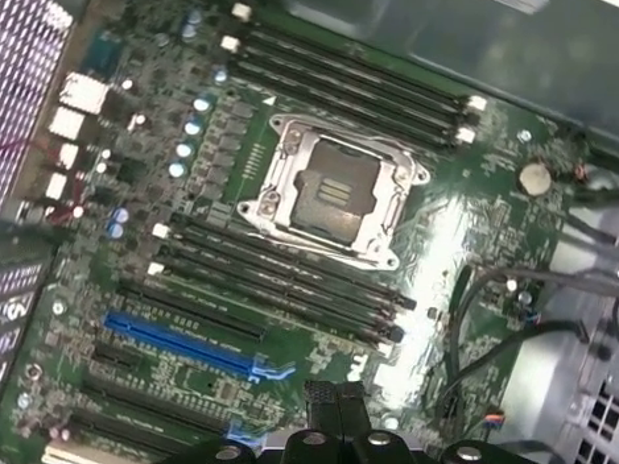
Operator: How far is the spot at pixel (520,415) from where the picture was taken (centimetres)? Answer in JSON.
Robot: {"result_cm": 34.5}
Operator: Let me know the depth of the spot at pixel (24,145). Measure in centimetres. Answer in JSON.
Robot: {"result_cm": 26.8}
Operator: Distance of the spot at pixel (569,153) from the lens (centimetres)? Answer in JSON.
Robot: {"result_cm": 32.4}
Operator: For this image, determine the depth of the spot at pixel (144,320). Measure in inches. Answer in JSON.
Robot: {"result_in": 12.3}
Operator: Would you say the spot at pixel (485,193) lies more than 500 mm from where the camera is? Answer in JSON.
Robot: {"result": false}
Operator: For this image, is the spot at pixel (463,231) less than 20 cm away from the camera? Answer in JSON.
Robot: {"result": false}
